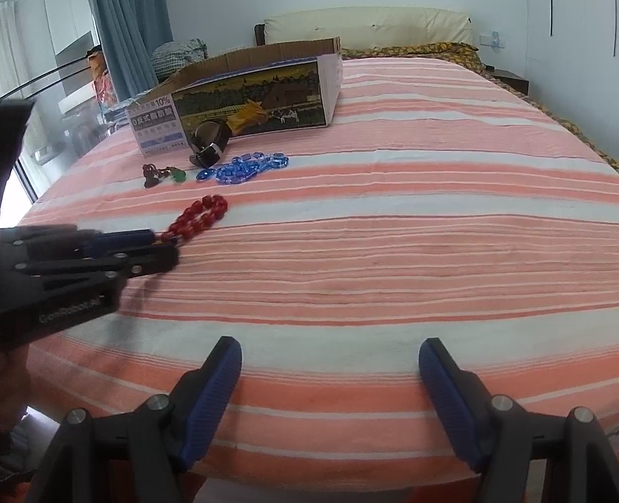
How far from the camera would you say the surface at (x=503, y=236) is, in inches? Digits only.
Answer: 6.5
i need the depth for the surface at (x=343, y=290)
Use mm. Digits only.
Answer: 156
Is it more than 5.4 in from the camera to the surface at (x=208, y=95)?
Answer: Yep
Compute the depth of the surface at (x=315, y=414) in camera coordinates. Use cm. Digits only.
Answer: 11.0
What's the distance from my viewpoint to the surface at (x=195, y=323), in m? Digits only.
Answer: 0.154
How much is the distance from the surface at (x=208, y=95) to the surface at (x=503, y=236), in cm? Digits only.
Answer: 33.6
